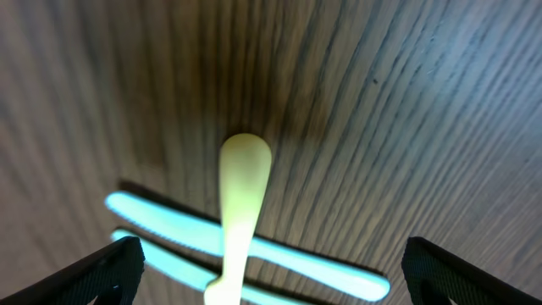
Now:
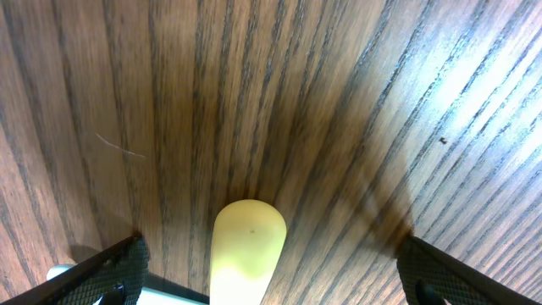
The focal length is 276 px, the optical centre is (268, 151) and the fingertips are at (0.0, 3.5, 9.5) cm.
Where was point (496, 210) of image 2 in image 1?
[425, 135]
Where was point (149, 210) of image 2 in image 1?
[173, 147]
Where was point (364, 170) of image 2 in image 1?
[323, 108]
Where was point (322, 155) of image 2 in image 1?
[291, 98]
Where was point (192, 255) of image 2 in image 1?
[207, 184]
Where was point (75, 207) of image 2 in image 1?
[123, 148]
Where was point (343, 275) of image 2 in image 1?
[320, 195]
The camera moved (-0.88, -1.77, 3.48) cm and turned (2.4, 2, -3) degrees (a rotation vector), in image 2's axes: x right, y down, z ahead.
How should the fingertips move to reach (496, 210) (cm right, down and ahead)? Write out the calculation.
Same point in image 1: (425, 135)
Lens distortion: small
With the camera's turn undone = (425, 135) rotated by (-2.4, -2, 3) degrees = (413, 155)
Parallax in x = 413 − 496 = -83 px
Pixels from centre = 413 − 268 = 145 px
Depth = (focal length × move right − pixels from centre × move ahead) ÷ parallax = (276 × (-0.88) − 145 × 3.48) ÷ (-83) = (-242.88 − 504.6) ÷ (-83) = -747.48 ÷ (-83) = 9.0 cm
Right of the camera ≈ 7.6 cm
Down from the camera ≈ 2.0 cm
Offset = (right, down, depth) − fingertips = (7.6, 2.0, 9.0) − (0.0, 3.5, 9.5) = (7.6, -1.5, -0.5) cm
Would the fingertips close on that exact spot? no
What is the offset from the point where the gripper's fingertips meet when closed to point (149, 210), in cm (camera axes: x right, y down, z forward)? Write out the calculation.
Same point in image 1: (173, 147)
Lens distortion: small
With the camera's turn undone = (173, 147) rotated by (-2.4, -2, 3) degrees = (162, 153)
Parallax in y = 153 − 210 = -57 px
Pixels from centre = 153 − 151 = 2 px
Depth = (focal length × move down − pixels from centre × move ahead) ÷ parallax = (276 × (-1.77) − 2 × 3.48) ÷ (-57) = (-488.52 − 6.96) ÷ (-57) = -495.48 ÷ (-57) = 8.7 cm
Right of the camera = (x − centre x) × depth ÷ focal length = (149 − 268) × 8.7 ÷ 276 = -3.8 cm
Down from the camera = (y − centre y) × depth ÷ focal length = (210 − 151) × 8.7 ÷ 276 = 1.9 cm
Offset = (right, down, depth) − fingertips = (-3.8, 1.9, 8.7) − (0.0, 3.5, 9.5) = (-3.8, -1.6, -0.8) cm
Would the fingertips close on that exact spot? maybe
